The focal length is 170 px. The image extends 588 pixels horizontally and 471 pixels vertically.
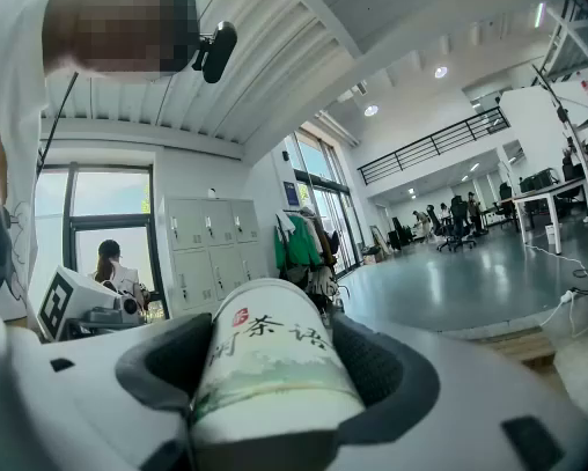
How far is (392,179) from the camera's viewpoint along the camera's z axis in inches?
244.49

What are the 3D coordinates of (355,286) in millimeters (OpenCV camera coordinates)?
(1192, 966, 3236)

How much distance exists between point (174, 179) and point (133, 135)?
659mm

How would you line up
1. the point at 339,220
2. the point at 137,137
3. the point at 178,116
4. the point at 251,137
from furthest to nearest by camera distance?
1. the point at 339,220
2. the point at 251,137
3. the point at 178,116
4. the point at 137,137

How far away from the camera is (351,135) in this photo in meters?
6.174

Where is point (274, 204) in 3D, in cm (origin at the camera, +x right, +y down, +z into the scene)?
(-29.3, -48.9, 267.7)

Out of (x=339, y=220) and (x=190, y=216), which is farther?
(x=339, y=220)

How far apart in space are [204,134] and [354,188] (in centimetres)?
532.2

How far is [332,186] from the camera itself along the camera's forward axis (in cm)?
510.8

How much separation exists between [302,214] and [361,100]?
6062 mm

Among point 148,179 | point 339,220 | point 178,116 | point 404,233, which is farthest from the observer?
point 404,233

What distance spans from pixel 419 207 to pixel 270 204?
7756 millimetres

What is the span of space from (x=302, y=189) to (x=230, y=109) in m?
2.490

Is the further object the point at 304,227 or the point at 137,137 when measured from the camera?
the point at 304,227

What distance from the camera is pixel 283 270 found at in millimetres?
2213

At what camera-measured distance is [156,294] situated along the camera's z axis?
1.388m

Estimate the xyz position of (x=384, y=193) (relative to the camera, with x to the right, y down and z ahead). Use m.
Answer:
(3.726, -1.667, 6.738)

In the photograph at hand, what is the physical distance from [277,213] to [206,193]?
99.0cm

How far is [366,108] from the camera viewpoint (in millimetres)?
5303

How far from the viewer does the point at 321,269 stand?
2.709 m

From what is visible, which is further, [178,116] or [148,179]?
[148,179]

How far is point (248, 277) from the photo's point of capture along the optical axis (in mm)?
1542

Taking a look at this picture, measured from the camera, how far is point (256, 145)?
7.018ft
